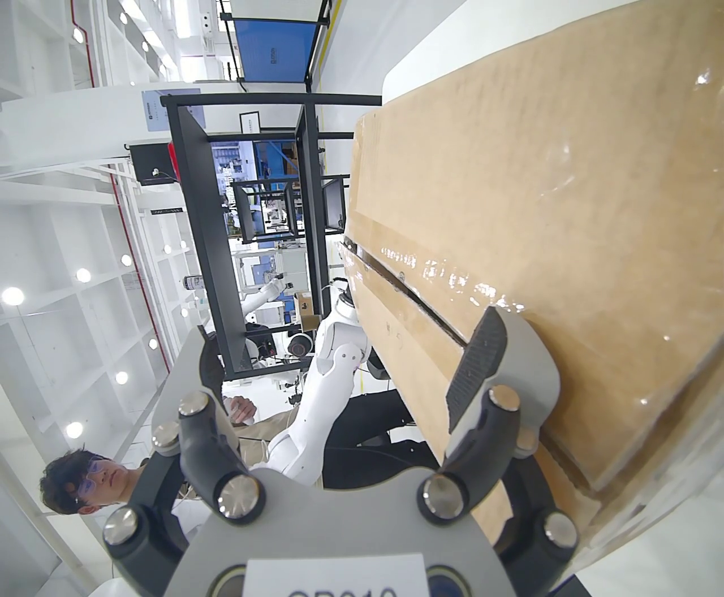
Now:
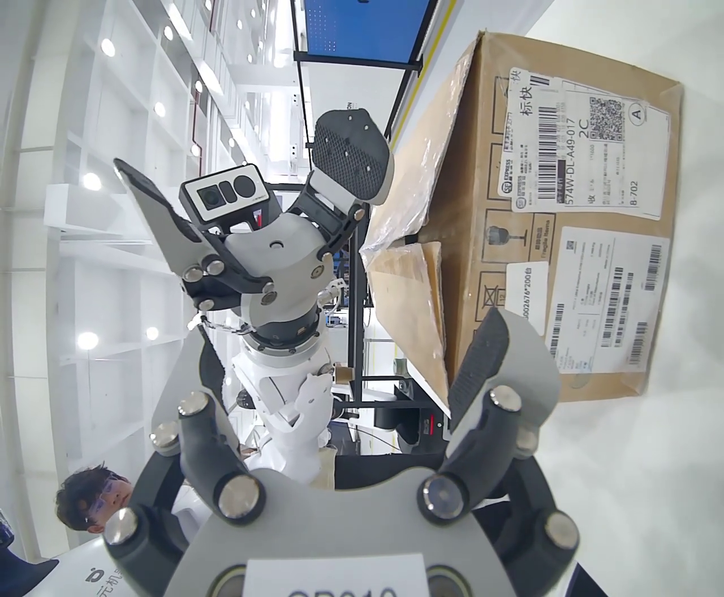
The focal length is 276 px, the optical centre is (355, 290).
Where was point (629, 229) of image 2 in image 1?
out of view
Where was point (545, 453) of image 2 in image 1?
hidden
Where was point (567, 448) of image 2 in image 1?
hidden
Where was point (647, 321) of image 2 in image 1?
out of view
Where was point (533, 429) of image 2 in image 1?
on the gripper
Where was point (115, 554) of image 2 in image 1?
on the gripper
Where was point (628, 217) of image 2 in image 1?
out of view
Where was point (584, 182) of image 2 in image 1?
out of view
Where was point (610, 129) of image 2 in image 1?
out of view
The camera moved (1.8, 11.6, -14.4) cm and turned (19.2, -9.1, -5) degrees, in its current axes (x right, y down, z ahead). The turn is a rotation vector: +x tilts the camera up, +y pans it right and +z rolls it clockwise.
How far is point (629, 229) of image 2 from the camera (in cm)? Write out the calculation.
Same point in image 1: out of view, so can't triangulate
Estimated depth ≈ 18.1 cm
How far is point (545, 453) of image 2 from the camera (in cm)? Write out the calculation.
Same point in image 1: hidden, so can't triangulate
Estimated depth ≈ 30.2 cm
